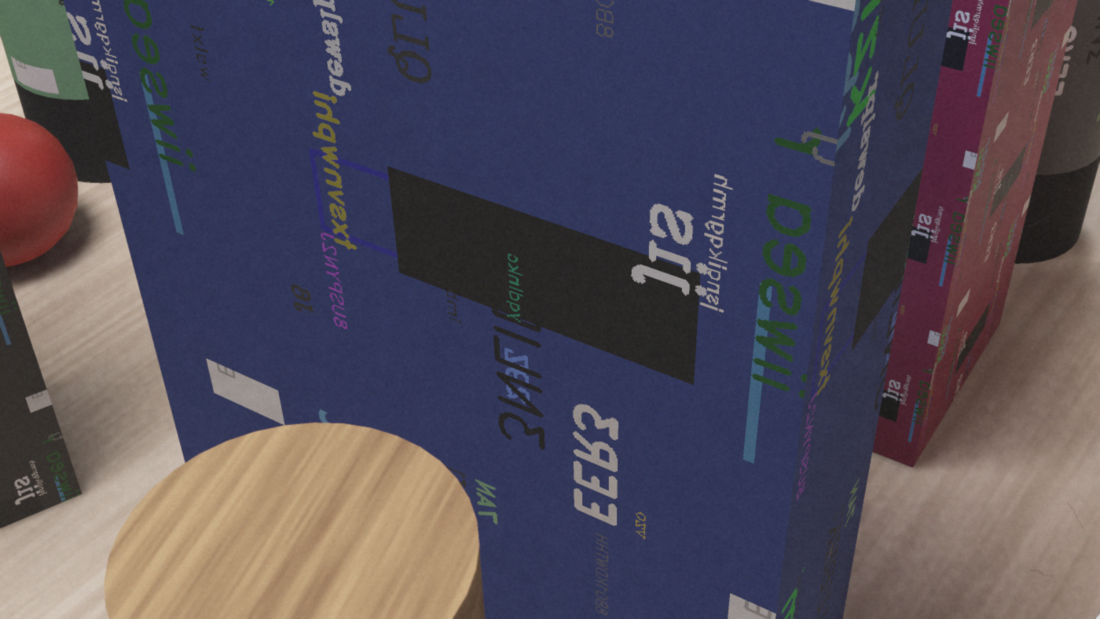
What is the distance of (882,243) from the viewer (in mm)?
273

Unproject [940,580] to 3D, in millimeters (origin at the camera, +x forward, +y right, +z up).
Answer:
(402, 114, -79)

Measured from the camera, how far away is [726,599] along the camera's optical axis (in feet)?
1.000

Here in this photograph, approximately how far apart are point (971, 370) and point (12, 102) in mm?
437

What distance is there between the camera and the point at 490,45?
25.2 cm

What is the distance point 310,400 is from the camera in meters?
0.352

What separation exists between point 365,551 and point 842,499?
226 millimetres

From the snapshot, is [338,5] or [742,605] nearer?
[338,5]

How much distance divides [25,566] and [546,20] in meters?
0.265

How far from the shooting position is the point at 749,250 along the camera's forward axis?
246 mm

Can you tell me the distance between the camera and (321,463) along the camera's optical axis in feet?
0.390

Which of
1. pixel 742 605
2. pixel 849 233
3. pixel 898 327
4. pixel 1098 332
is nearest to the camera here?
pixel 849 233

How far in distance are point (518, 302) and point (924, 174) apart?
144mm

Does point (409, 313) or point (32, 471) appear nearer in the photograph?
point (409, 313)

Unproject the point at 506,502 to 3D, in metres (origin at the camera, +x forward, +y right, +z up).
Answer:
(0.330, -0.010, -0.046)

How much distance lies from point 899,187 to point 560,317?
0.072 meters

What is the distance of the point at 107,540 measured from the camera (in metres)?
0.420

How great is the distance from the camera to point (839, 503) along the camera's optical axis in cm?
31.9

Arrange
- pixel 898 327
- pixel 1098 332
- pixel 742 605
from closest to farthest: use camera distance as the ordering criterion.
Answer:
1. pixel 742 605
2. pixel 898 327
3. pixel 1098 332

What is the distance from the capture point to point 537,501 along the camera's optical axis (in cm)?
32.3

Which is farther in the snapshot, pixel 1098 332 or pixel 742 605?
pixel 1098 332

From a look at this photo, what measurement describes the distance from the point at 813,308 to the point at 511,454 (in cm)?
9.8

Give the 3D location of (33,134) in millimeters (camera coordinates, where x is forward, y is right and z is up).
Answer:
(511, -192, 65)
